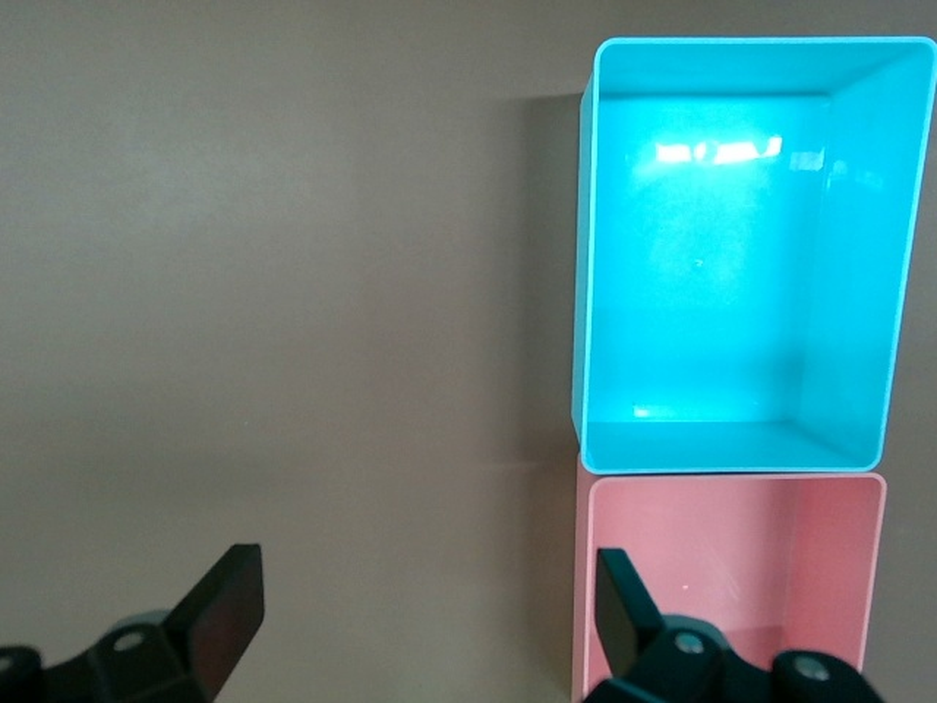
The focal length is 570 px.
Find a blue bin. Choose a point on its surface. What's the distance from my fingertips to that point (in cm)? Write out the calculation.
Where the fingertips would meet: pixel (434, 560), depth ≈ 16.4 cm
Blue bin: pixel (750, 167), depth ≈ 50.0 cm
Forward = object depth - fingertip depth = 50.0 - 16.4 = 33.6 cm
Right of the fingertips ≈ 25.8 cm
Down from the fingertips ≈ -22.5 cm
Total distance = √(forward² + right² + down²) = √(33.6² + 25.8² + (-22.5)²) = 48.0 cm
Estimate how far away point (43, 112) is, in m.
0.49
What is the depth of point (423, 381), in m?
0.53
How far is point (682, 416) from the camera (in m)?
0.55
